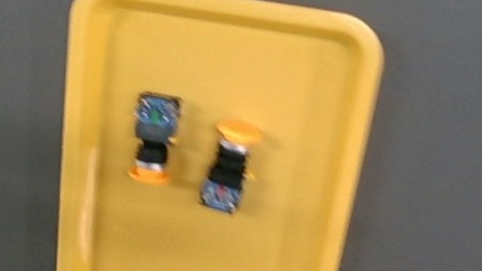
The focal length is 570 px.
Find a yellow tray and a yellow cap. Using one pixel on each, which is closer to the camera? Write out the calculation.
Yellow tray: at (156, 267), depth ≈ 56.9 cm
Yellow cap: at (241, 133), depth ≈ 48.9 cm
Compare the depths: 48.9 < 56.9
Closer to the camera: yellow cap
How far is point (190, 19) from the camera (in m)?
0.498
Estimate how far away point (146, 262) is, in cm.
57.0
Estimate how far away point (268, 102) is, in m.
0.508
